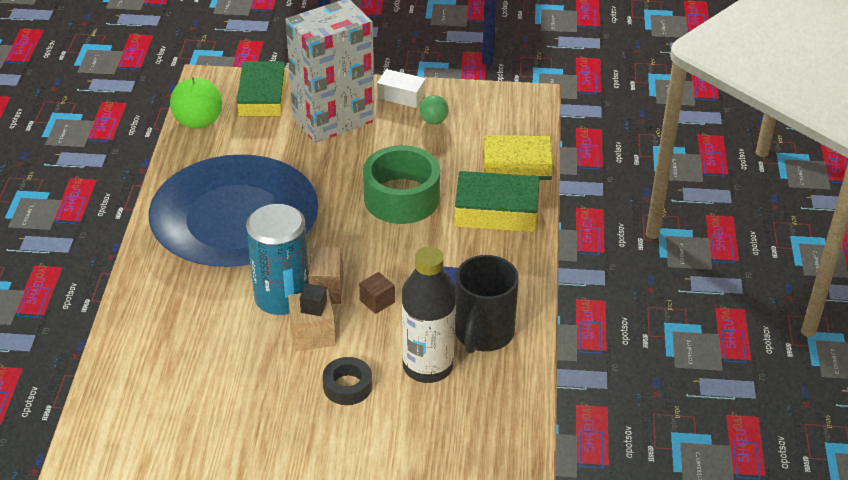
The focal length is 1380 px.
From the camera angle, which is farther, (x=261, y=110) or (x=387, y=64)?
(x=387, y=64)

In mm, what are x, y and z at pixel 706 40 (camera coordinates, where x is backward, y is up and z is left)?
(-2539, 367, -519)

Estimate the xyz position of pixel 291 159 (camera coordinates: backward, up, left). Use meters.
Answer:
(-1.813, 0.106, 0.174)

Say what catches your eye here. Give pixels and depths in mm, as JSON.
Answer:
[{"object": "block", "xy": [313, 299], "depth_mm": 1528}, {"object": "sponge", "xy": [261, 89], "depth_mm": 1879}]

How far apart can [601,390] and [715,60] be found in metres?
0.633

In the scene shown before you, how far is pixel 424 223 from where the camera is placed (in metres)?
1.724

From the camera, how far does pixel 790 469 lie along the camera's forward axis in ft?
7.855

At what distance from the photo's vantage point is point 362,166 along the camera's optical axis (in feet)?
5.918

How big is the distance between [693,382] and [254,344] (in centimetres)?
119.5

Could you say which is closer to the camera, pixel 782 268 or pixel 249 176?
pixel 249 176

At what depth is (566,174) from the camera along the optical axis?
296.9 centimetres

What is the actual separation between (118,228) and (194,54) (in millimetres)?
618

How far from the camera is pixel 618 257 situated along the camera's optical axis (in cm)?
278.1

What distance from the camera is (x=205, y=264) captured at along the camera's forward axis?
1.642m

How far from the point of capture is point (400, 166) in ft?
5.811

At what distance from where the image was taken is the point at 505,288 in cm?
157.7

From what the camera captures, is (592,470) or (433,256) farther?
(592,470)

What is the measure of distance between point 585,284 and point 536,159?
3.244 feet
